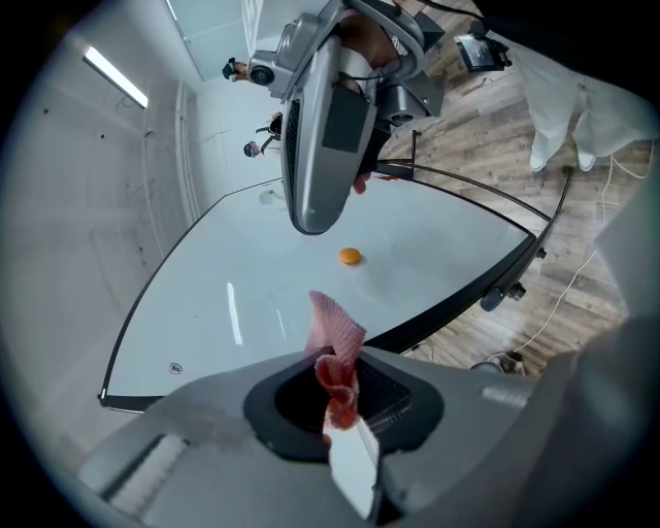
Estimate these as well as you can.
Compare the whiteboard at pixel (267, 298) with the spot at pixel (271, 240): which one is closer to the camera? If it isn't there, say 'none'. -> The whiteboard at pixel (267, 298).
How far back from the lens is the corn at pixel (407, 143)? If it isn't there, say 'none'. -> none
Measure how far the spot at pixel (333, 237) and the spot at pixel (417, 223) are from each other. -> 17 centimeters.
